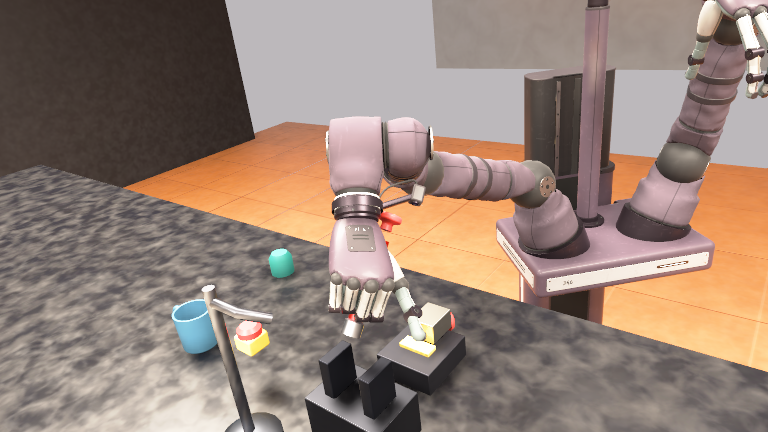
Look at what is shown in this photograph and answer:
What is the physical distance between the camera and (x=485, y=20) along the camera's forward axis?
828.6cm

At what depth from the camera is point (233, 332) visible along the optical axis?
1.00 m

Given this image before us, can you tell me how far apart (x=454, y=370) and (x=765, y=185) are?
3.64 metres

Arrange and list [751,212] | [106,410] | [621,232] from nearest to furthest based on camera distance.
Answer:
[106,410] → [621,232] → [751,212]

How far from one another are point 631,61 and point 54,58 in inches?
269.35

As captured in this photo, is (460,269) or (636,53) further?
(636,53)

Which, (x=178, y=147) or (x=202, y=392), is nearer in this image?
(x=202, y=392)

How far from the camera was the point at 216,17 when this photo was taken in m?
5.47

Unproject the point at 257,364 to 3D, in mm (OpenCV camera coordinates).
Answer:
(-219, 257, 909)

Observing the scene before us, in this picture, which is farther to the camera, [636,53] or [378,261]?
[636,53]

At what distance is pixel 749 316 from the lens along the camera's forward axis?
2.33 metres

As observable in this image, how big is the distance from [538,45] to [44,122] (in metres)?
6.52

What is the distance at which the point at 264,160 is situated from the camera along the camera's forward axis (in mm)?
5306

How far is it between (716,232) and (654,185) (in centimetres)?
214.1

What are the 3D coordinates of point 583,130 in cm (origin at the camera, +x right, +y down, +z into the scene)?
(50.0, -21.4, 131.5)

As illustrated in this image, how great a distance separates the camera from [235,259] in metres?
1.28

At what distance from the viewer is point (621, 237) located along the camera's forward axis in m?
1.33

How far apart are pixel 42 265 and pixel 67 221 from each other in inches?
12.26

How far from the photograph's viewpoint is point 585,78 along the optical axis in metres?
1.26

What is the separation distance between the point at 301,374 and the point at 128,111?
480.3 centimetres

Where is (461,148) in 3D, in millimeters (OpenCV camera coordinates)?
(731, -636, 4951)

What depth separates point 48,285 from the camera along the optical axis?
1.26m

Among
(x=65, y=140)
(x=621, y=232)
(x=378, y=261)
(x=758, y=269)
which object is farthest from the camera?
(x=65, y=140)
